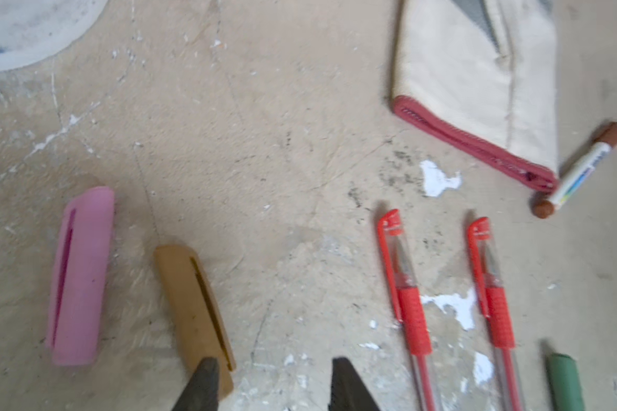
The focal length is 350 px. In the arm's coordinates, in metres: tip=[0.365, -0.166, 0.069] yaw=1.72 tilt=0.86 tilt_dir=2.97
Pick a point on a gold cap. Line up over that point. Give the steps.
Gold cap: pixel (193, 311)
Where the gripper would land: (227, 362)
Offset right in the image ≈ -0.016 m
Offset up in the image ≈ 0.018 m
Image right, in the arm's axes = (cos(yaw), sin(yaw)) = (cos(1.72), sin(1.72)) = (-0.149, 0.989)
Image up, in the arm's axes = (-sin(yaw), cos(yaw)) = (-0.989, -0.149)
Move = offset right × image right + offset up × image up = -0.016 × (-0.149, 0.989) + 0.018 × (-0.989, -0.149) = (-0.015, -0.019) m
Target = tip + move = (0.365, -0.166) + (-0.015, -0.019) = (0.350, -0.185) m
Distance to move = √((-0.015)² + (-0.019)²) = 0.024 m
Already lined up (within 0.02 m)? 0.024 ≥ 0.02, so no
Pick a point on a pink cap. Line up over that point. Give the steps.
Pink cap: pixel (81, 275)
Where the gripper would land: (227, 362)
Offset right in the image ≈ -0.054 m
Offset up in the image ≈ 0.028 m
Image right, in the arm's axes = (cos(yaw), sin(yaw)) = (cos(1.72), sin(1.72)) = (-0.149, 0.989)
Image up, in the arm's axes = (-sin(yaw), cos(yaw)) = (-0.989, -0.149)
Move = offset right × image right + offset up × image up = -0.054 × (-0.149, 0.989) + 0.028 × (-0.989, -0.149) = (-0.020, -0.058) m
Target = tip + move = (0.365, -0.166) + (-0.020, -0.058) = (0.345, -0.224) m
Distance to move = √((-0.020)² + (-0.058)²) = 0.061 m
Already lined up (within 0.02 m)? 0.061 ≥ 0.02, so no
